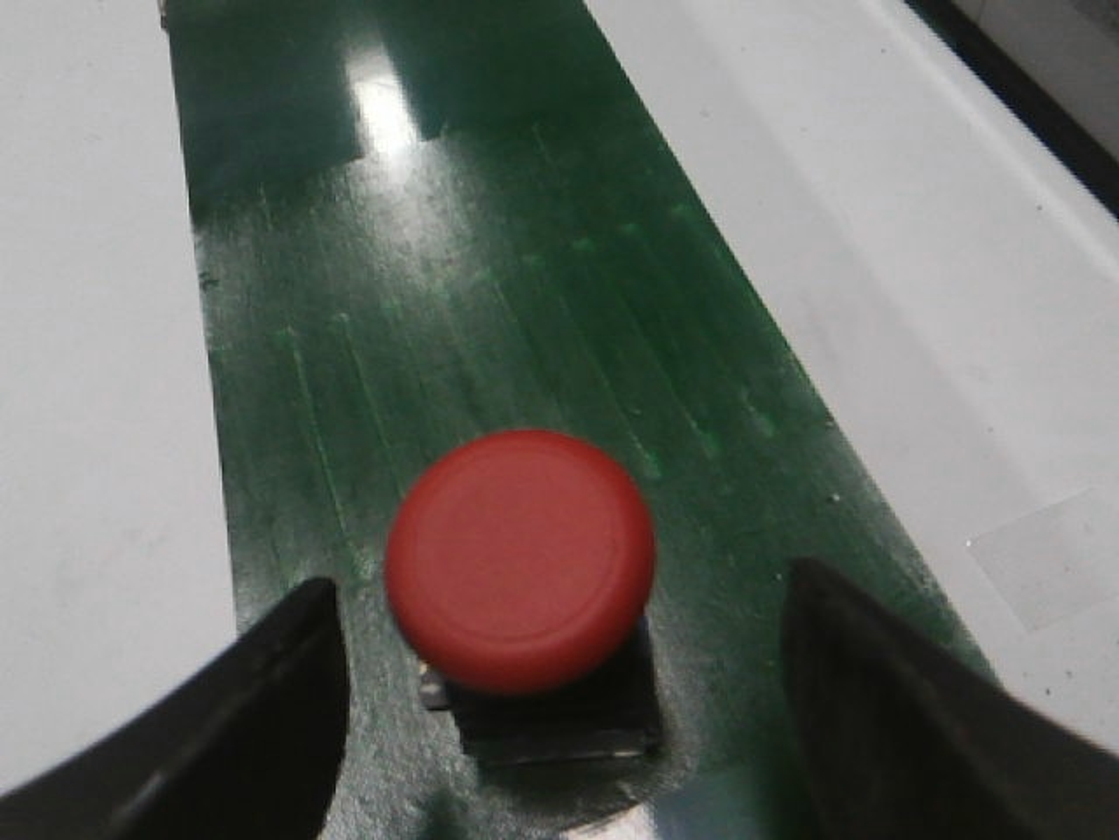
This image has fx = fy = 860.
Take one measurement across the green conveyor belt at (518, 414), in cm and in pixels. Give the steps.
Real span ≈ 14.8 cm
Edge pixels: (223, 450), (808, 380)
Apparent span = √((808 - 223)² + (450 - 380)²) = 589 px
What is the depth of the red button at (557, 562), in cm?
11.0
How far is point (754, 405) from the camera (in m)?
0.213
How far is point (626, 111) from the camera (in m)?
0.277
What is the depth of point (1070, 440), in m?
0.277
